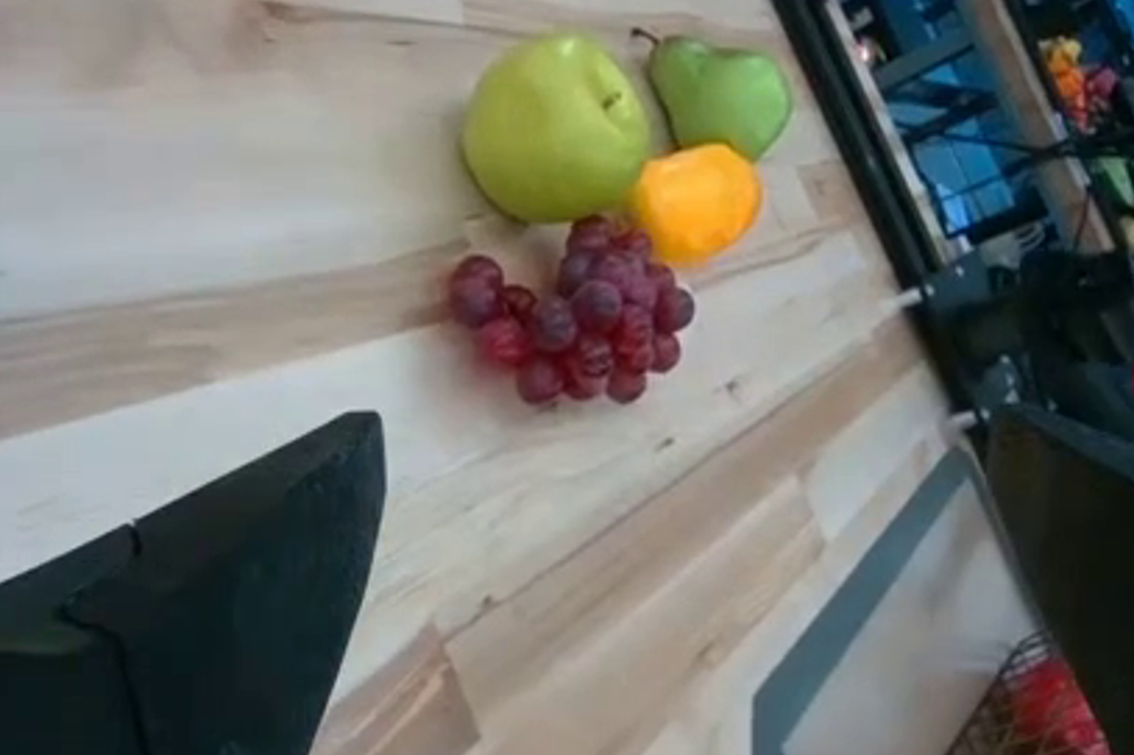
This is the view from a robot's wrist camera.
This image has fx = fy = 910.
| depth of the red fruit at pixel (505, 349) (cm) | 32.8 |
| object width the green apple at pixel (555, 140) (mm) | 76 |
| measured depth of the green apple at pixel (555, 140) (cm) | 35.6 |
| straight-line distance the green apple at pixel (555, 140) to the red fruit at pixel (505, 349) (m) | 0.087 |
